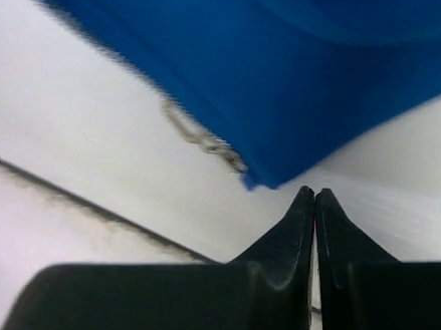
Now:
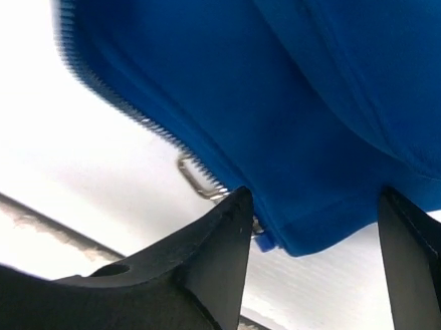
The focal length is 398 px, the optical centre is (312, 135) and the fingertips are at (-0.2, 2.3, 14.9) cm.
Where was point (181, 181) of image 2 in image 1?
[172, 130]
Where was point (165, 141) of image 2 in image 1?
[145, 84]
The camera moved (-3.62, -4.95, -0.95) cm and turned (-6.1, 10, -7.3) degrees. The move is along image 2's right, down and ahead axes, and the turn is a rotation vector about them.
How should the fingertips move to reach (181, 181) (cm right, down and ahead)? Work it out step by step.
Same point in image 1: (172, 130)
Lens distortion: small
Without the rotation = (172, 130) rotated by (6.1, -10, 7.3) degrees = (91, 61)
Parallax in y = 61 - 181 = -120 px
Pixels from centre = 61 - 135 = -74 px
Depth = (focal length × move down - pixels from centre × move ahead) / parallax = (398 × (-4.95) - (-74) × (-0.95)) / (-120) = (-1970.1 - 70.3) / (-120) = -2040.4 / (-120) = 17.0 cm
Right of the camera = (x - centre x) × depth / focal length = (181 - 312) × 17.0 / 398 = -5.6 cm
Down from the camera = (y - centre y) × depth / focal length = (181 - 135) × 17.0 / 398 = 2.0 cm
Offset = (right, down, depth) - fingertips = (-5.6, 2.0, 17.0) - (-0.2, 2.3, 14.9) = (-5.4, -0.3, 2.1) cm
Between the fingers? no
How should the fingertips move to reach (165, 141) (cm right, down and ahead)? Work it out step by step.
Same point in image 1: (145, 84)
Lens distortion: small
Without the rotation = (145, 84) rotated by (6.1, -10, 7.3) degrees = (63, 5)
Parallax in y = 5 - 141 = -136 px
Pixels from centre = 5 - 135 = -130 px
Depth = (focal length × move down - pixels from centre × move ahead) / parallax = (398 × (-4.95) - (-130) × (-0.95)) / (-136) = (-1970.1 - 123.5) / (-136) = -2093.6 / (-136) = 15.4 cm
Right of the camera = (x - centre x) × depth / focal length = (165 - 312) × 15.4 / 398 = -5.7 cm
Down from the camera = (y - centre y) × depth / focal length = (141 - 135) × 15.4 / 398 = 0.2 cm
Offset = (right, down, depth) - fingertips = (-5.7, 0.2, 15.4) - (-0.2, 2.3, 14.9) = (-5.5, -2.1, 0.5) cm
Between the fingers? no
